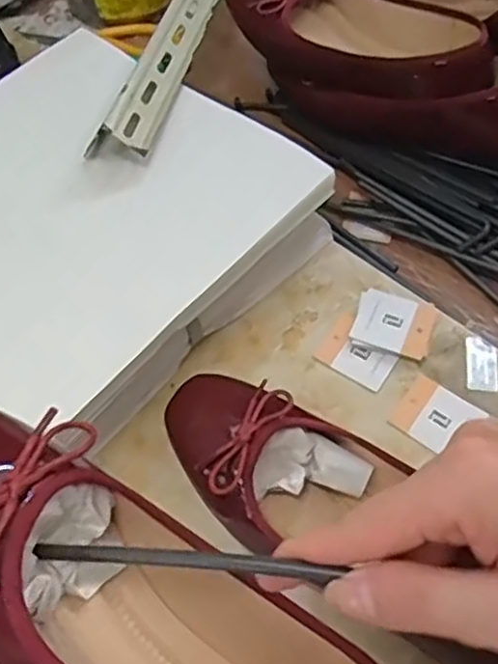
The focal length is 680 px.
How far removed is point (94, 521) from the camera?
0.270 meters

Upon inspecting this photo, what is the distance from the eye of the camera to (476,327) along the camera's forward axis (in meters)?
0.482

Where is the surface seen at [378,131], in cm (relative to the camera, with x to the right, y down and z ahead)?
(10.7, -16.5, 54.9)

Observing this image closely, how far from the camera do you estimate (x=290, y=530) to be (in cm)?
41.6

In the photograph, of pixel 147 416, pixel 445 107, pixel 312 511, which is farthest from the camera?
pixel 445 107

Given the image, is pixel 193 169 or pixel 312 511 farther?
pixel 193 169

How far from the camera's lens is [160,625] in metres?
0.281

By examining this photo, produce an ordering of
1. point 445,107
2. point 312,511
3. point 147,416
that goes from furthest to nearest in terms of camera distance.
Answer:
point 445,107 > point 147,416 > point 312,511

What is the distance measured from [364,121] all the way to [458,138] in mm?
77

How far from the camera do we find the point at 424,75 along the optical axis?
510 mm

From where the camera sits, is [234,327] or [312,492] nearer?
[312,492]

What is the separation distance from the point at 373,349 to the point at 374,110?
0.668 feet

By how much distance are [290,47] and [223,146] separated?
13.5 cm

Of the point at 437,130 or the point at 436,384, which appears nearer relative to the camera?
the point at 436,384

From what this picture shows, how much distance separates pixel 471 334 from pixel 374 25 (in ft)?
0.892

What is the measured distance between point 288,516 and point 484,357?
0.171 m

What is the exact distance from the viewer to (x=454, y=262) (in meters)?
0.510

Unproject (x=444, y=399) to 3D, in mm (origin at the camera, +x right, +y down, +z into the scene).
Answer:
(129, 44, 450)

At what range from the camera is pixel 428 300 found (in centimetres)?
49.6

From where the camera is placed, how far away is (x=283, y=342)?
48.2 centimetres

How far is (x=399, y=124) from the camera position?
0.537 m

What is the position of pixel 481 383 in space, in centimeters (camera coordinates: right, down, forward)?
(15.4, 3.4, 45.1)

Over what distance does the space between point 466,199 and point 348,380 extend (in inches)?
6.96
